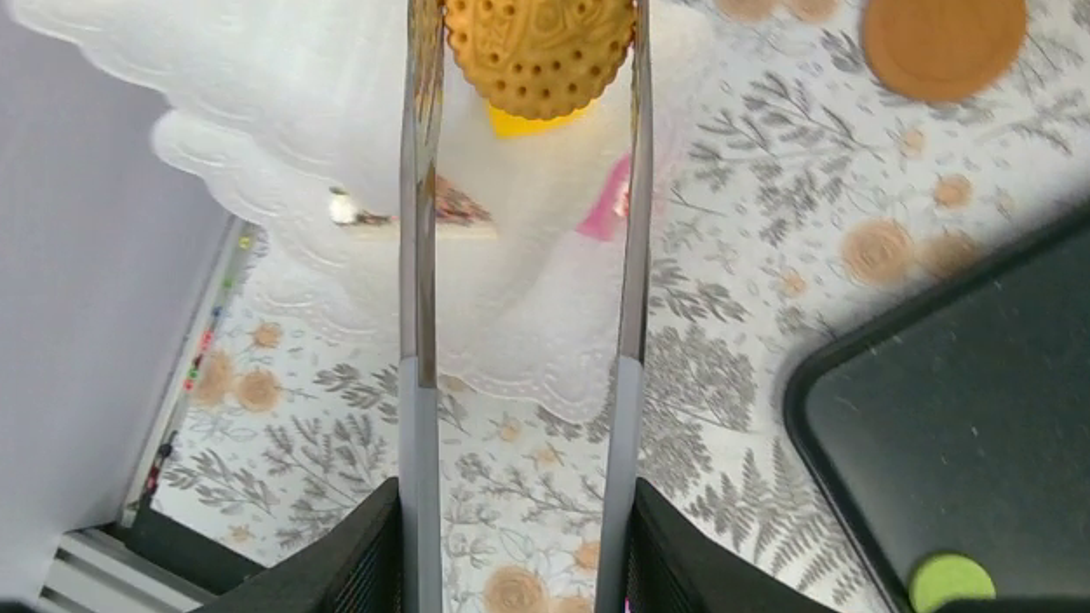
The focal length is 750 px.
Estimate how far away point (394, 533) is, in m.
0.12
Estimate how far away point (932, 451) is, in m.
0.43
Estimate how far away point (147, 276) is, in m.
0.49
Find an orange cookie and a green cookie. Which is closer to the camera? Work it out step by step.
Orange cookie: at (540, 32), depth ~ 13.9 cm
Green cookie: at (951, 580), depth ~ 41.9 cm
Comparison: 13.9 < 41.9
Closer: orange cookie
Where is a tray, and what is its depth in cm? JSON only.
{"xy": [1082, 366], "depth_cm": 42.0}
